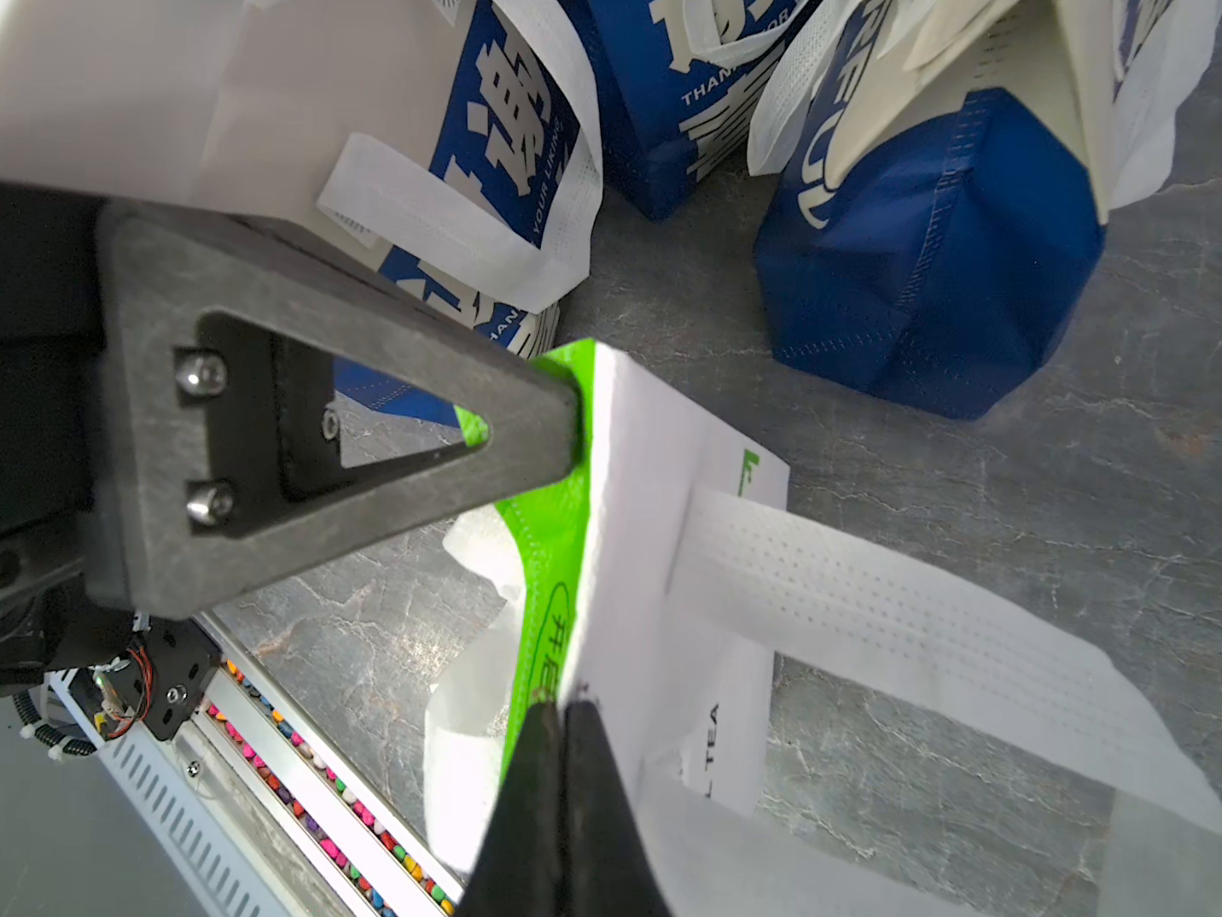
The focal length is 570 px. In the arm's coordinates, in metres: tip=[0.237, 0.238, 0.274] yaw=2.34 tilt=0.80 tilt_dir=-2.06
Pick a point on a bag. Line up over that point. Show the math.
Bag: at (968, 160)
Spot straight below the gripper: (688, 641)
Error right in the picture ≈ 0.117 m
Error up in the picture ≈ 0.161 m
Picture right, in the arm's axes = (cos(yaw), sin(yaw)) = (cos(2.34), sin(2.34)) = (-0.696, 0.718)
Picture up, in the arm's axes = (-sin(yaw), cos(yaw)) = (-0.718, -0.696)
Move = error right * picture right + error up * picture up = 0.117 * (-0.696, 0.718) + 0.161 * (-0.718, -0.696) = (-0.197, -0.028) m
Goal = tip + move = (0.237, 0.238) + (-0.197, -0.028) = (0.040, 0.210) m
Length of the move = sqrt((-0.197)^2 + (-0.028)^2) = 0.199 m
Lined up already (within 0.02 m)? 0.199 >= 0.02, so no
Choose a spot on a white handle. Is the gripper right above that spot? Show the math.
White handle: at (381, 188)
Spot straight below the gripper: (688, 641)
Error right in the picture ≈ -0.074 m
Error up in the picture ≈ 0.142 m
Picture right, in the arm's axes = (cos(yaw), sin(yaw)) = (cos(2.34), sin(2.34)) = (-0.696, 0.718)
Picture up, in the arm's axes = (-sin(yaw), cos(yaw)) = (-0.718, -0.696)
Move = error right * picture right + error up * picture up = -0.074 * (-0.696, 0.718) + 0.142 * (-0.718, -0.696) = (-0.050, -0.152) m
Goal = tip + move = (0.237, 0.238) + (-0.050, -0.152) = (0.187, 0.086) m
Length of the move = sqrt((-0.050)^2 + (-0.152)^2) = 0.160 m
Lined up (within 0.02 m)? 0.160 >= 0.02, so no
